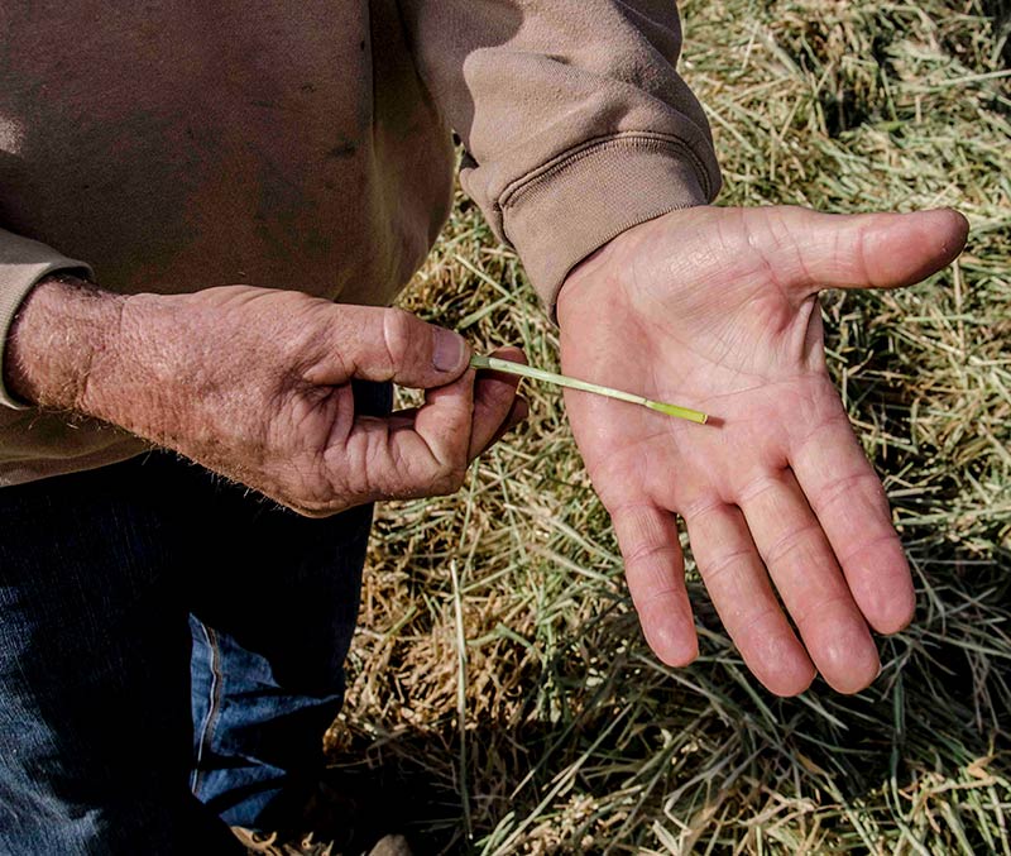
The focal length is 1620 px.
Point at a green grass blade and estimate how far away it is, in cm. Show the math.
Location: (584, 387)
Opposite edges: (470, 359), (708, 417)
Size in pixels = √((708 − 470)² + (417 − 359)²) = 245 px
Actual size ≈ 9.5 cm
Distance from the camera = focal length × actual size ÷ size in pixels = 1620 × 9.5 ÷ 245 = 62.8 cm
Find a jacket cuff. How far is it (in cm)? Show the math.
Location: (598, 201)
Opposite edges: (512, 244), (694, 153)
Size in pixels = √((694 − 512)² + (244 − 153)²) = 203 px
Actual size ≈ 8.2 cm
Distance from the camera = focal length × actual size ÷ size in pixels = 1620 × 8.2 ÷ 203 = 65.4 cm
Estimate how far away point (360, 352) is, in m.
0.564
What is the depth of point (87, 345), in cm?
56.9
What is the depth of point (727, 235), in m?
0.630
